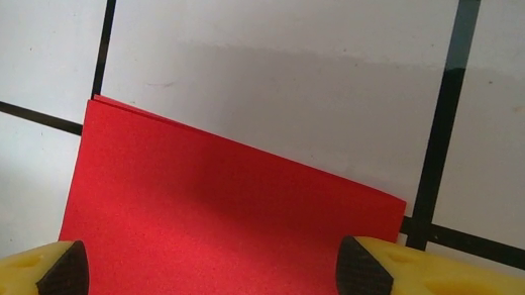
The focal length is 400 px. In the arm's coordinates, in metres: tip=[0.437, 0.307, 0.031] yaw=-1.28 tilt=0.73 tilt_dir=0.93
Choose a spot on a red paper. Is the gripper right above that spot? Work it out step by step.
Red paper: pixel (211, 234)
Going straight down, the gripper lands at: (238, 246)
Offset right in the picture ≈ -0.008 m
Offset up in the picture ≈ 0.002 m
Picture right, in the arm's axes = (cos(yaw), sin(yaw)) = (cos(-1.28), sin(-1.28)) = (0.287, -0.958)
Picture up, in the arm's axes = (-sin(yaw), cos(yaw)) = (0.958, 0.287)
Move = offset right × picture right + offset up × picture up = -0.008 × (0.287, -0.958) + 0.002 × (0.958, 0.287) = (0.000, 0.008) m
Goal = tip + move = (0.437, 0.307) + (0.000, 0.008) = (0.437, 0.315) m
Length of the move = √(0.000² + 0.008²) = 0.008 m
Lined up (within 0.02 m)? 0.008 < 0.02, so yes
